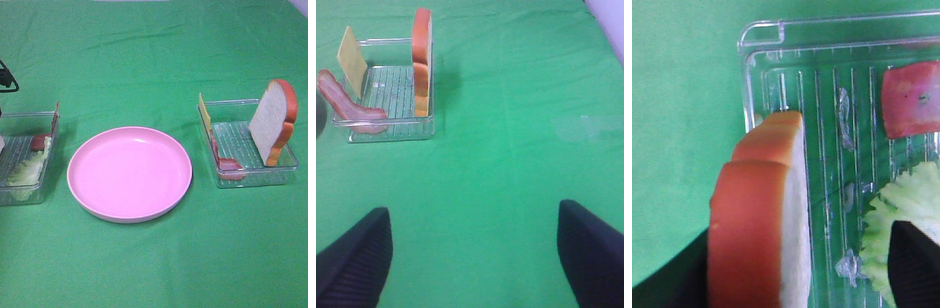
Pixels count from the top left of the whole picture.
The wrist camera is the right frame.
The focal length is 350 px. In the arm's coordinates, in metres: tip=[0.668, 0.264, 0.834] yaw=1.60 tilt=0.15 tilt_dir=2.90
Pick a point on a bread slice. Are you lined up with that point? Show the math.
Bread slice: at (759, 241)
Spot straight below the gripper: (798, 170)
Error right in the image ≈ -0.014 m
Error up in the image ≈ 0.016 m, after correcting for the viewing angle (in raw pixels, the point is below the landing spot)
Image right, in the arm's axes = (cos(yaw), sin(yaw)) = (cos(1.60), sin(1.60)) = (-0.029, 1.000)
Image up, in the arm's axes = (-sin(yaw), cos(yaw)) = (-1.000, -0.029)
Move = error right × image right + error up × image up = -0.014 × (-0.029, 1.000) + 0.016 × (-1.000, -0.029) = (-0.016, -0.014) m
Goal = tip + move = (0.668, 0.264) + (-0.016, -0.014) = (0.652, 0.250) m
Length of the move = √((-0.016)² + (-0.014)²) = 0.021 m
Lined up (within 0.02 m)? 0.021 ≥ 0.02, so no
